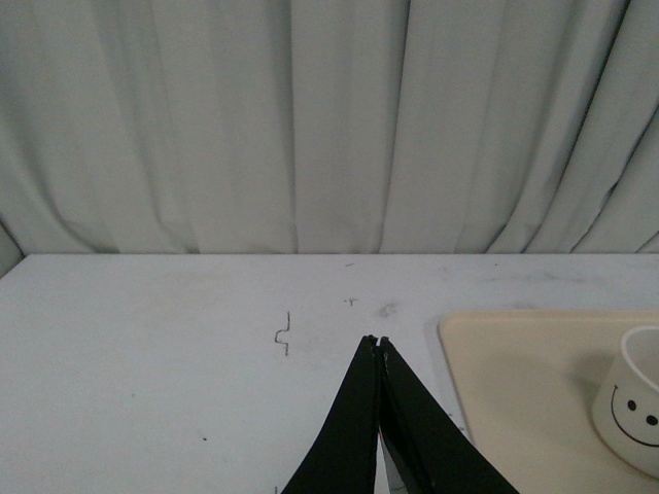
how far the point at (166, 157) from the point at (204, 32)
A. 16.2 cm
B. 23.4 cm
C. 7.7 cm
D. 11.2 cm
A.
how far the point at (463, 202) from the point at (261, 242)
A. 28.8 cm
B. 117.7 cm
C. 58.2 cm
A.
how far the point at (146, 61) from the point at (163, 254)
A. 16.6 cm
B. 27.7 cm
B.
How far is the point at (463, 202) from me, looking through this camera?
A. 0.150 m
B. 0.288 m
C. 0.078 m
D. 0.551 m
D.
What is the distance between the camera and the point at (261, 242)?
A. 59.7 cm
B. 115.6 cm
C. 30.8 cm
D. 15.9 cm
A.
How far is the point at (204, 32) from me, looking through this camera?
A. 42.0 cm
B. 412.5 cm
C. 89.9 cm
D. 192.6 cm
A.
